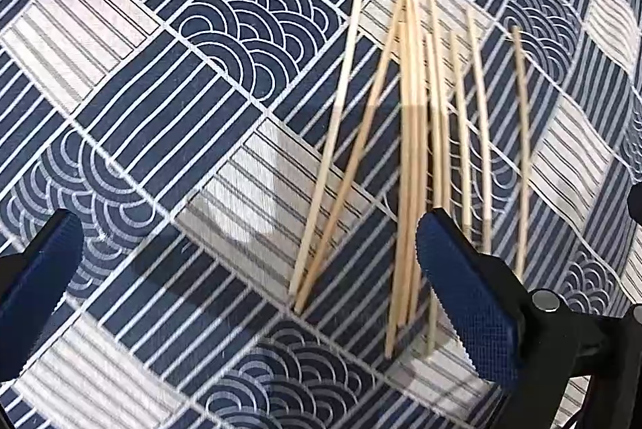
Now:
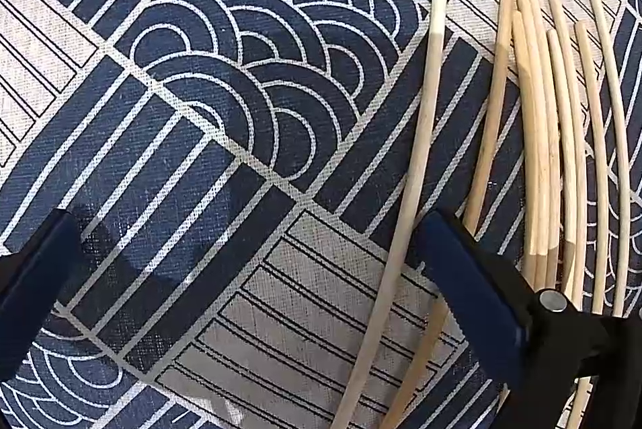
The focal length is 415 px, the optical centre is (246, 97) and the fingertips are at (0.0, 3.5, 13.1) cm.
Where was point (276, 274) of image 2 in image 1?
[251, 153]
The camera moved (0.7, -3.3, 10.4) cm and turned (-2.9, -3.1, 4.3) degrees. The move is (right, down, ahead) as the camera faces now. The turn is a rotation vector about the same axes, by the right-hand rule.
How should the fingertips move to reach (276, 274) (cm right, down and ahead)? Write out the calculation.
Match in image 1: (251, 153)
Lens distortion: small
Corrected for the turn = (251, 153) rotated by (2.9, 3.1, -4.3) degrees = (277, 130)
Disparity in y = 130 - 274 = -144 px
Pixels from centre = 130 - 97 = 33 px
Depth = (focal length * move down - pixels from centre * move ahead) / disparity = (415 * (-3.3) - 33 * 10.4) / (-144) = (-1369.5 - 343.2) / (-144) = -1712.7 / (-144) = 11.9 cm
Right of the camera ~ 0.9 cm
Down from the camera ~ 5.5 cm
Offset = (right, down, depth) - fingertips = (0.9, 5.5, 11.9) - (0.0, 3.5, 13.1) = (0.9, 2.0, -1.2) cm
Between the fingers? maybe
